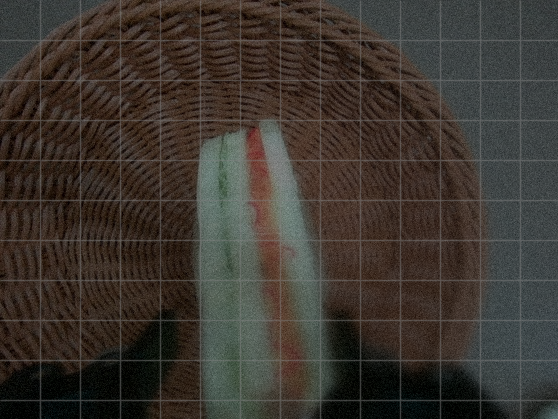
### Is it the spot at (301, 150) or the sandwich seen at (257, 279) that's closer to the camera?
sandwich seen at (257, 279)

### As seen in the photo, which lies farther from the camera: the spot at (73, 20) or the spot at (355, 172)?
spot at (355, 172)

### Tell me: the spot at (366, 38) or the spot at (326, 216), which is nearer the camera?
spot at (366, 38)

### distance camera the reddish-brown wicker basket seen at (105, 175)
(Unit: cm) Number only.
21.7

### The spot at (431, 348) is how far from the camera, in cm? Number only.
20.0

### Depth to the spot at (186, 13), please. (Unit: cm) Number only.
17.1

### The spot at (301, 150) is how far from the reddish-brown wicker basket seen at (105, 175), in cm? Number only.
12.7

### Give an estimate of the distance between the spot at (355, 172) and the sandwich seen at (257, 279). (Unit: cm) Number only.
11.4

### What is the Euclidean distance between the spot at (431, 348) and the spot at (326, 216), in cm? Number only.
10.1

